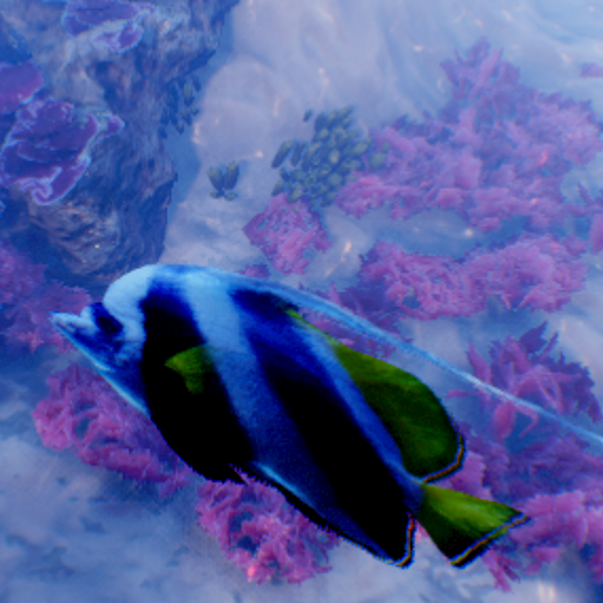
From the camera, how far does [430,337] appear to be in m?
8.21

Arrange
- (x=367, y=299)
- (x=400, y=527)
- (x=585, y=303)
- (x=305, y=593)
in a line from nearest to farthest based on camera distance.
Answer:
1. (x=400, y=527)
2. (x=305, y=593)
3. (x=367, y=299)
4. (x=585, y=303)

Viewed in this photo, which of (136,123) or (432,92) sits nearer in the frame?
(136,123)

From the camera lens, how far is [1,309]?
281 inches

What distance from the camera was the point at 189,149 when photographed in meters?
9.71

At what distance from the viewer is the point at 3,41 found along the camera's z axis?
28.5ft

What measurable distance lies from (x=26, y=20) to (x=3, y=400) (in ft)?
17.4

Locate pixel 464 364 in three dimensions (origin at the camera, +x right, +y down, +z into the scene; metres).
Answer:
(1.72, 0.68, 7.94)

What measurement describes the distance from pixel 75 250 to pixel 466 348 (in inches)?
171

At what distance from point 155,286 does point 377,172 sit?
9.51 metres

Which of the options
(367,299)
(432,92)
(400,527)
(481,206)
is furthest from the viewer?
(432,92)

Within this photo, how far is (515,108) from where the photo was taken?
1151cm

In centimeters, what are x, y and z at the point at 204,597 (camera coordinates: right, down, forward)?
(-77, 224, 520)

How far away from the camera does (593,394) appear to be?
7.84 m

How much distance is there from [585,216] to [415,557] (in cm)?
582

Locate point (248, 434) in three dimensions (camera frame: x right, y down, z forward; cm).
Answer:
(-7, 16, 84)

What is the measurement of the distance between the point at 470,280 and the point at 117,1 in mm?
5516

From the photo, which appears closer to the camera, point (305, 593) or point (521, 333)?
point (305, 593)

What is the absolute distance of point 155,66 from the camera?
830cm

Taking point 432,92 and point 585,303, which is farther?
point 432,92

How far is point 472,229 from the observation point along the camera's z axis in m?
9.90

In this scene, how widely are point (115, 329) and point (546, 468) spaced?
6408 mm

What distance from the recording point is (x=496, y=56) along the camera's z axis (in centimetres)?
1164
